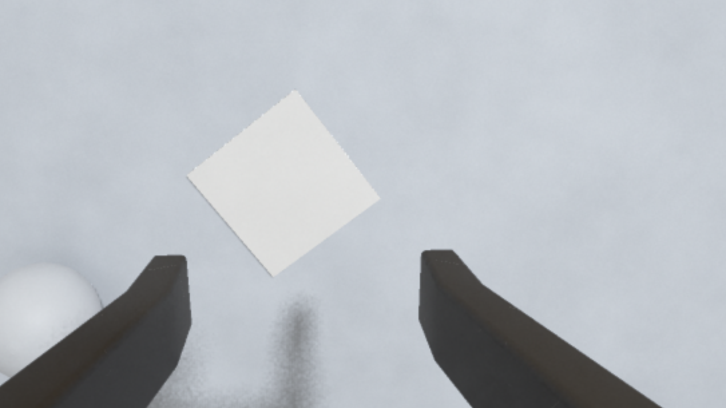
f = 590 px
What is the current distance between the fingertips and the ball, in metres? 0.16 m
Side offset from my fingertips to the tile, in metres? left: 0.01 m
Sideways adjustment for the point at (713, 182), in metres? right: 0.21 m
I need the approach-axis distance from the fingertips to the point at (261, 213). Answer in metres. 0.14 m
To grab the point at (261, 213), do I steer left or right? left
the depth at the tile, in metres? 0.30 m
